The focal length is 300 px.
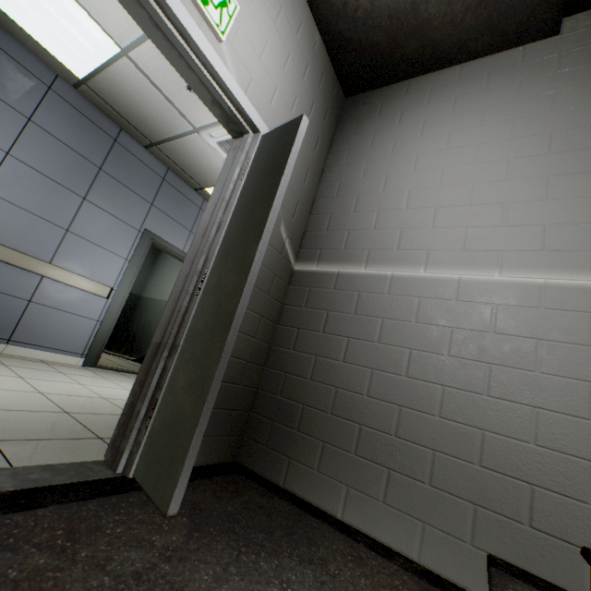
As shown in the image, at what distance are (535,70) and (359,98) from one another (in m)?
1.34

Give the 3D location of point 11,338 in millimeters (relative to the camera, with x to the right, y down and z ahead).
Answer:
(-3339, 505, 3475)

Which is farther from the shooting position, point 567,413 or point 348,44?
point 348,44

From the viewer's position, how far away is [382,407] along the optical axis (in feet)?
5.68

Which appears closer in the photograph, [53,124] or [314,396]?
[314,396]

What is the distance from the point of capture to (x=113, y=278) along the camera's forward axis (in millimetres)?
4340

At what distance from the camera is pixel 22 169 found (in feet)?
11.2

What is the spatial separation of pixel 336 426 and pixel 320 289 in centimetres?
95

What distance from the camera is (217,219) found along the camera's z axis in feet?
5.87

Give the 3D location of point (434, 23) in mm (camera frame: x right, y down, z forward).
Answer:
(1021, -1999, 2172)

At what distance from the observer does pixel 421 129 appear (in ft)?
7.64

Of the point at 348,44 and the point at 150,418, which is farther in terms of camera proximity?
the point at 348,44

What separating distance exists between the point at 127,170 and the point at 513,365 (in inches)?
201

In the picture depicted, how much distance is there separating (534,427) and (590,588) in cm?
57

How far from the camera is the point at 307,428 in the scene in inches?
75.0

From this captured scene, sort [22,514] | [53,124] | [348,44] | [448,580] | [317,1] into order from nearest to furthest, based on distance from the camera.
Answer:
[22,514]
[448,580]
[317,1]
[348,44]
[53,124]

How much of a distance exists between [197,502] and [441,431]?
4.13 ft

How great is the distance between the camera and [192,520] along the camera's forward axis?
122cm

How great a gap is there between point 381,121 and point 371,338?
193 cm

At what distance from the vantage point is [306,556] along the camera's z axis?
47.1 inches

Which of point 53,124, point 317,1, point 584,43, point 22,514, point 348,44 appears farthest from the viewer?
point 53,124

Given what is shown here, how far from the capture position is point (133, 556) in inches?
36.6

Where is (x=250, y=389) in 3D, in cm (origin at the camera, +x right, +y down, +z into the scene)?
(-32, 68, 213)
